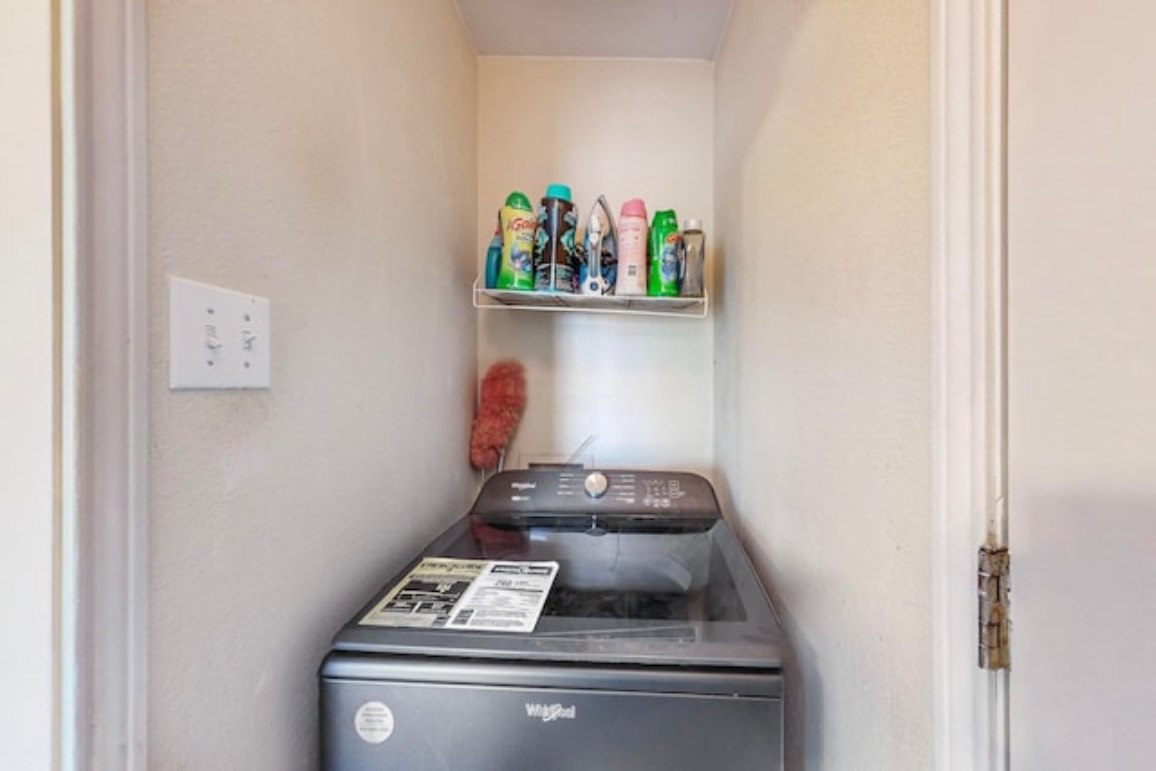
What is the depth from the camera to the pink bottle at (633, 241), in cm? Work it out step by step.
Opposite edges: (633, 198), (631, 295)
Physical span parallel to the image plane ~ 26.8 cm
Span in the image = sqrt((633 - 631)**2 + (295 - 198)**2) = 97 px
Focal length ~ 510 px
Distance from the camera = focal length * physical span / span in the image = 510 * 26.8 / 97 = 140.9 cm
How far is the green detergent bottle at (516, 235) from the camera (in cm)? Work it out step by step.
Opposite edges: (518, 191), (516, 290)
Physical span parallel to the image plane ~ 26.9 cm
Span in the image = sqrt((518 - 516)**2 + (290 - 191)**2) = 99 px
Distance from the camera = focal length * physical span / span in the image = 510 * 26.9 / 99 = 138.6 cm
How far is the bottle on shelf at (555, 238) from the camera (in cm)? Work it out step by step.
Opposite edges: (556, 183), (556, 291)
Physical span parallel to the image plane ~ 30.0 cm
Span in the image = 291 - 183 = 108 px
Distance from the camera = focal length * physical span / span in the image = 510 * 30.0 / 108 = 141.7 cm
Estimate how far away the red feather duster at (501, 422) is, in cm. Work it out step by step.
Opposite edges: (509, 358), (486, 471)
Physical span parallel to the image plane ~ 36.4 cm
Span in the image = sqrt((509 - 486)**2 + (471 - 358)**2) = 115 px
Distance from the camera = focal length * physical span / span in the image = 510 * 36.4 / 115 = 161.4 cm
